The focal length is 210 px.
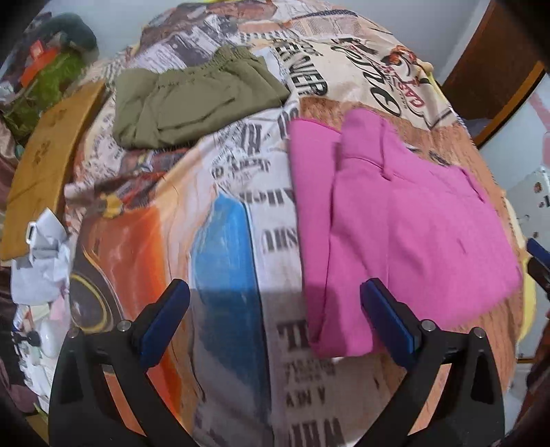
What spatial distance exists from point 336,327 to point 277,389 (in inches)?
1.96

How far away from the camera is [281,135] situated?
227 mm

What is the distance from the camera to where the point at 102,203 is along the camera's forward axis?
199 millimetres

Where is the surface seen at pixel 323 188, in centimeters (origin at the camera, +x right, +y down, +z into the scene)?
(3.0, -2.1, 13.2)

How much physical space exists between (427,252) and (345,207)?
0.06 meters

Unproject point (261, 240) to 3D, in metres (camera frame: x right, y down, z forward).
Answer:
(-0.009, 0.012, 0.137)

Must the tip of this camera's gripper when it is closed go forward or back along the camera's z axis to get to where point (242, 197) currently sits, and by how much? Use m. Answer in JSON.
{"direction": "forward", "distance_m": 0.026}

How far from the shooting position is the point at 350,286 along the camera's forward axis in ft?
0.33

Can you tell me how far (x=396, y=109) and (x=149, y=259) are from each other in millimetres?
393

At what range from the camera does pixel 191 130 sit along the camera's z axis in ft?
0.81

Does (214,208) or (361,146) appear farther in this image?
(214,208)

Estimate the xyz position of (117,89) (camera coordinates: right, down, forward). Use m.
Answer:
(-0.285, -0.238, 0.240)

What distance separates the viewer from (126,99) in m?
0.24

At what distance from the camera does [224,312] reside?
0.396 feet

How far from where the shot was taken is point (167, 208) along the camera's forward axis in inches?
8.47

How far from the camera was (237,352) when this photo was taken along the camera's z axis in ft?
0.35

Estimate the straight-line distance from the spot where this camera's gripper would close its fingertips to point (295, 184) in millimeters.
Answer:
63

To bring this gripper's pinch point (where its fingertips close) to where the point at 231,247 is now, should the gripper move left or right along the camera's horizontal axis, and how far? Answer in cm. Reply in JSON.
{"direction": "left", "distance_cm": 3.0}

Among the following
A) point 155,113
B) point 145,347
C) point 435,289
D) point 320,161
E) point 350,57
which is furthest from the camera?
point 350,57

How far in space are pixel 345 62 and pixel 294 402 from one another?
1.333 ft

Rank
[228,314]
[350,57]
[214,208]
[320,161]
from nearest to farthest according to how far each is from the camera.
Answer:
[228,314] → [320,161] → [214,208] → [350,57]

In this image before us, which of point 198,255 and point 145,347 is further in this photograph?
point 198,255

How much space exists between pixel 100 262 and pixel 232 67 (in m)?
0.33

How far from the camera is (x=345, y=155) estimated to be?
0.431ft

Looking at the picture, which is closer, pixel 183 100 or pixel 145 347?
pixel 145 347

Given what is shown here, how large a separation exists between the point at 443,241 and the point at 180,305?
0.16 metres

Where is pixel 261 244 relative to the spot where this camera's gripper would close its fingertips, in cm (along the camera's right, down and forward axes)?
(-1.0, -2.0, 0.6)
